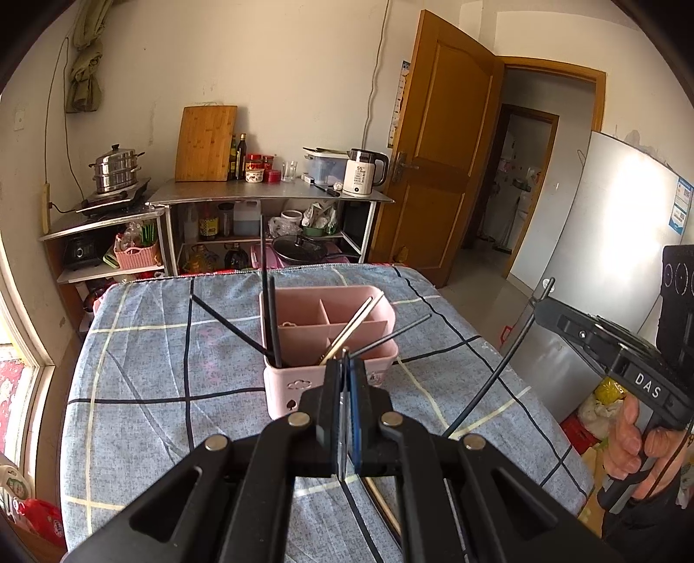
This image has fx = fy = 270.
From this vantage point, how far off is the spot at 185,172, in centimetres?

115.0 centimetres.

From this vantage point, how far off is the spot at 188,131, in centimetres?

104.3 centimetres.

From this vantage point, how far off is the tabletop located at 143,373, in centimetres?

30.3 centimetres.

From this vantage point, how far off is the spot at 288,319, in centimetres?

32.5 centimetres.

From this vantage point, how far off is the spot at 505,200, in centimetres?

313.3 centimetres.

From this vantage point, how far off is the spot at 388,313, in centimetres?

31.5 centimetres.

